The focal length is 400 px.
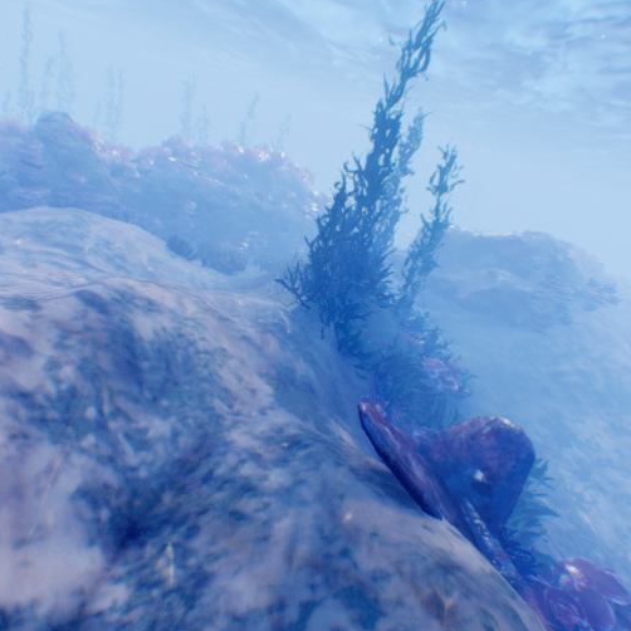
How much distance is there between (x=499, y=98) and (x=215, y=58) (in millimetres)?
35458

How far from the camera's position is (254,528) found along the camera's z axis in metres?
3.69

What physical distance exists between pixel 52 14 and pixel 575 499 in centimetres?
7488

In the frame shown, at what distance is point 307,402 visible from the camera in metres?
6.48

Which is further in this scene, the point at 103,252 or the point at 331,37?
the point at 331,37

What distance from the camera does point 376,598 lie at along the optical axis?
324cm

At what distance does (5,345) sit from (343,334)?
6.88m

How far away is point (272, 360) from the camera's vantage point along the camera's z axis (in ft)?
22.4

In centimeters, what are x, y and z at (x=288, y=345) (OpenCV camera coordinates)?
(-53, 53, 752)

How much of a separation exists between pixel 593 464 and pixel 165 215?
701 inches

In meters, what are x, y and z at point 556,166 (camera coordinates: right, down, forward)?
(30.77, -19.35, 52.98)

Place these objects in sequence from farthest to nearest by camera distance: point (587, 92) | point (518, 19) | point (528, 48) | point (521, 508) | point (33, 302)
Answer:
point (587, 92) → point (528, 48) → point (518, 19) → point (521, 508) → point (33, 302)

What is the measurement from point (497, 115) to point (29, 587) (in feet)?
135

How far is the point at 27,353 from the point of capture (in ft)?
12.5

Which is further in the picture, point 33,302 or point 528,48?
point 528,48

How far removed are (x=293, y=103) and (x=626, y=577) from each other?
247 feet

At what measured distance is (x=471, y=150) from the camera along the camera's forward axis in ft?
201

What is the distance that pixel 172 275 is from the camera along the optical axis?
11621 mm

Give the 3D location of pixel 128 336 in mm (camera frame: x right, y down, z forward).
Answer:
(-2258, 240, 4718)

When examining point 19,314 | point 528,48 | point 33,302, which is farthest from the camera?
point 528,48

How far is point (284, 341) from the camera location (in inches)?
295

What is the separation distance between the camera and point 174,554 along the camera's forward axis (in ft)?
11.5

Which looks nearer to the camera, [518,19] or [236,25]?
[518,19]
